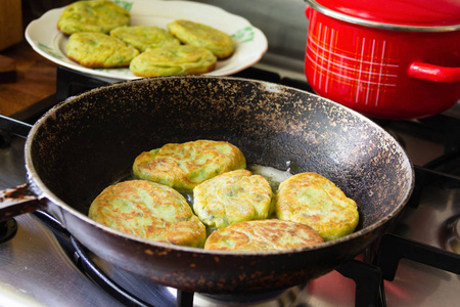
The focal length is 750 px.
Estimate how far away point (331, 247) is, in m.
0.472
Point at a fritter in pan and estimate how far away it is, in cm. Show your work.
Location: (263, 236)
Edges: (207, 239), (318, 234)
Span in pixels = sqrt((318 - 207)^2 + (239 - 234)^2) = 111 px
Actual span ≈ 8.1 cm
Depth = focal length * actual span / span in pixels = 750 * 8.1 / 111 = 54.7 cm
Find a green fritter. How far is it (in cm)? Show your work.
Location: (148, 213)
Edges: (96, 198), (204, 229)
Span in pixels = sqrt((204 - 96)^2 + (229 - 198)^2) = 112 px
Actual span ≈ 8.7 cm
Depth = focal length * actual span / span in pixels = 750 * 8.7 / 112 = 58.3 cm
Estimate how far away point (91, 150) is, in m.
0.644
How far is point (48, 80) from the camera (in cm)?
85.4
